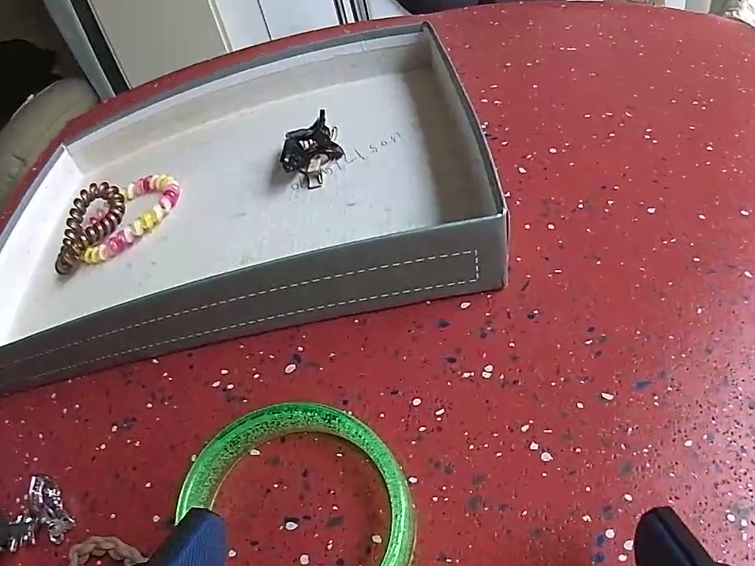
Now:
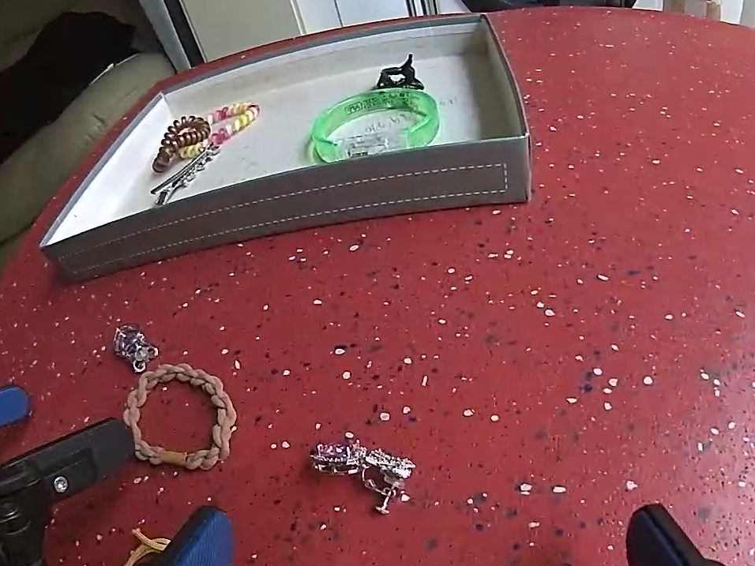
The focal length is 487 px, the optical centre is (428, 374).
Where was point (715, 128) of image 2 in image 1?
[709, 154]
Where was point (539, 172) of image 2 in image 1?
[515, 240]
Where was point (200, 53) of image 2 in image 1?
[121, 76]
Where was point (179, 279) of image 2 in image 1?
[93, 408]
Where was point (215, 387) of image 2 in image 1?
out of view
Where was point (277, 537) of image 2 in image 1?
out of view
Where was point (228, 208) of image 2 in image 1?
[132, 325]
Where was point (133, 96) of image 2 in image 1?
[51, 133]
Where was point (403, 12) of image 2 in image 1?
[332, 16]
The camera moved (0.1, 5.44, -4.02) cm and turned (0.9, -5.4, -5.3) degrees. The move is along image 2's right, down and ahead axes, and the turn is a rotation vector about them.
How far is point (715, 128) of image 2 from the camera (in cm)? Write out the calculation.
Same point in image 1: (709, 154)
Lens distortion: too large to triangulate
Depth by eye ≈ 23.6 cm
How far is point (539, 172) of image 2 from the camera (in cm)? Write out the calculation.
Same point in image 1: (515, 240)
Lens distortion: too large to triangulate
Depth by eye ≈ 22.6 cm
